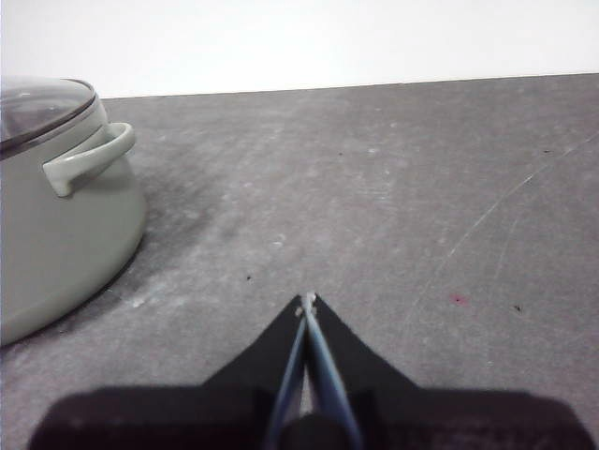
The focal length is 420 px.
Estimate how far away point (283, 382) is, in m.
0.08
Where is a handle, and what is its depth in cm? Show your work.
Location: (81, 159)
Endpoints: (50, 182), (133, 131)
Size in pixels = √((133 − 50)² + (182 − 131)²) = 97 px
True size ≈ 6.3 cm
Depth = focal length × true size / size in pixels = 420 × 6.3 / 97 = 27.3 cm
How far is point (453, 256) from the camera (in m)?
0.33
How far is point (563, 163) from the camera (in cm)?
43.0
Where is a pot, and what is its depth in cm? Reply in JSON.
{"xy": [73, 205], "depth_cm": 29.2}
